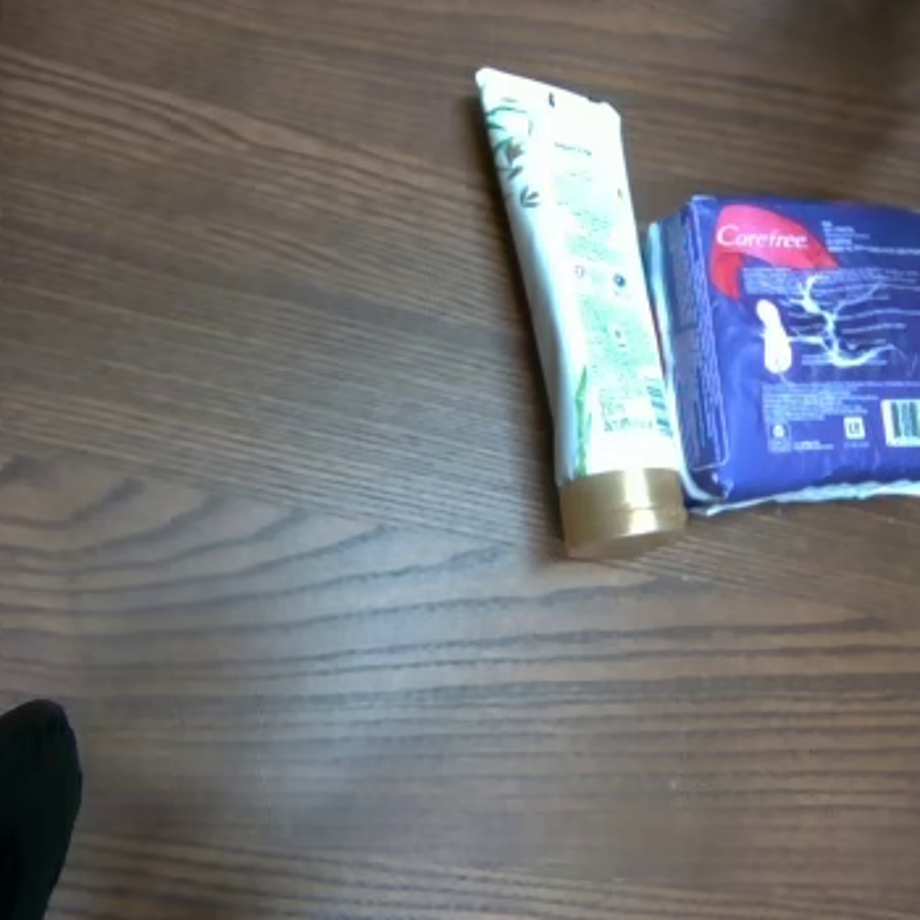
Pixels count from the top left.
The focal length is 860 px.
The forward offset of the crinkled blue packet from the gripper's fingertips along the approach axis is 0.25 metres.
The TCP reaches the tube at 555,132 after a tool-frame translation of 0.02 metres to the right, 0.03 metres up and 0.32 metres forward.
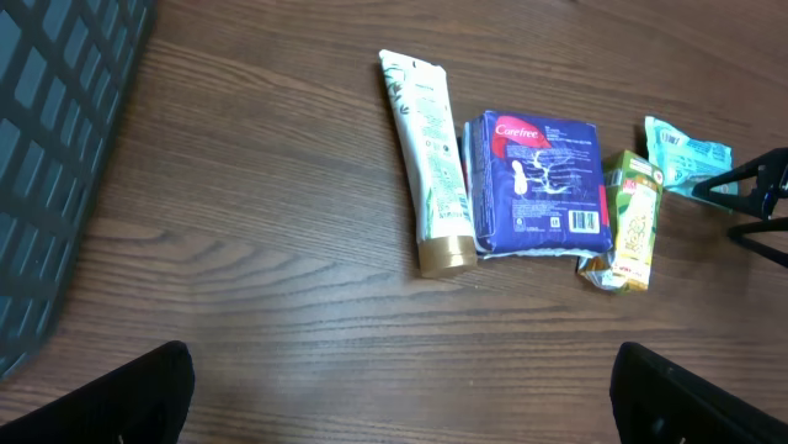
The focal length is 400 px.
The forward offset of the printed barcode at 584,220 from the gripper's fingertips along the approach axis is 0.25 metres.
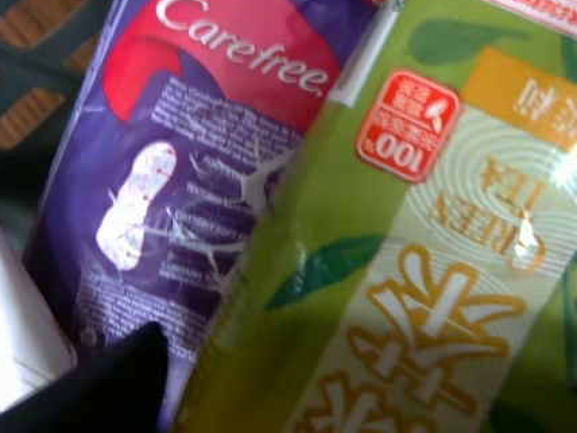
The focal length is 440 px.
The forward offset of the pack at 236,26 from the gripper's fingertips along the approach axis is 0.03 metres.
